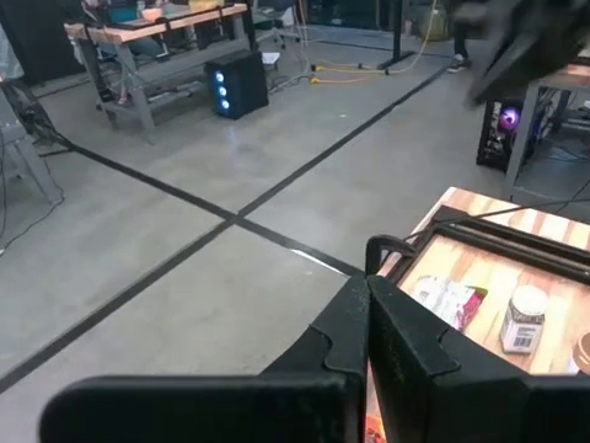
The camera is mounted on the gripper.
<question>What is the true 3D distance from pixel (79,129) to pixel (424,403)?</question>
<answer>4.68 meters</answer>
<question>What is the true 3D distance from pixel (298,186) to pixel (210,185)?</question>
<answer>0.65 meters</answer>
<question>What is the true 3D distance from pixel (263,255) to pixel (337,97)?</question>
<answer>2.49 meters</answer>
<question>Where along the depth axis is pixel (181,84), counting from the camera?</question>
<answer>4.12 meters</answer>
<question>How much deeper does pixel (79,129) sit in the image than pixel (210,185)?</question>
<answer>1.18 meters</answer>
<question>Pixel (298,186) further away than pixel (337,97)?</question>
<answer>No</answer>
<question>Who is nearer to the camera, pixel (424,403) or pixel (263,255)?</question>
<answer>Pixel (424,403)</answer>
